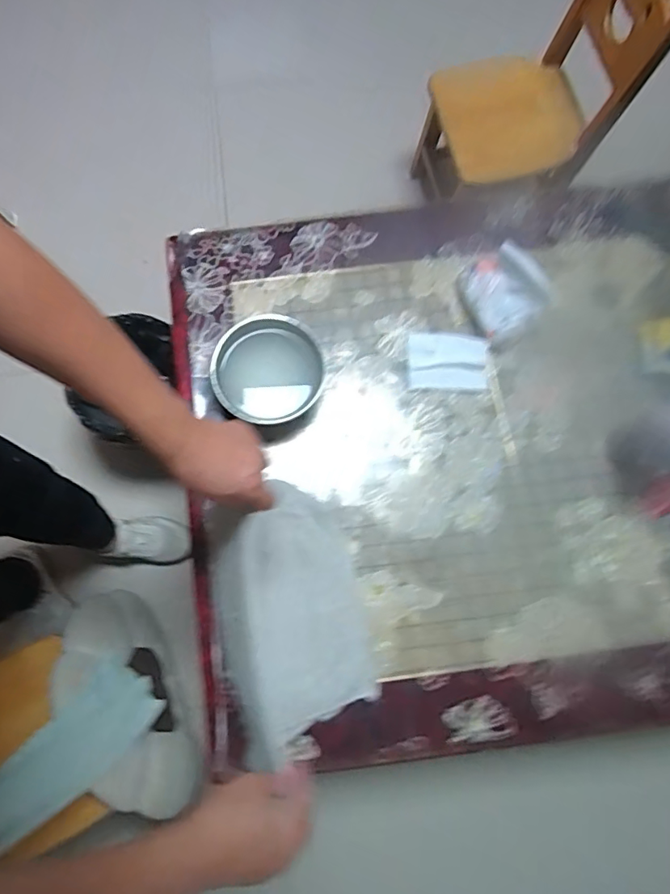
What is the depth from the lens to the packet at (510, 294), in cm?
78.1
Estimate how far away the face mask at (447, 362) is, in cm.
79.0
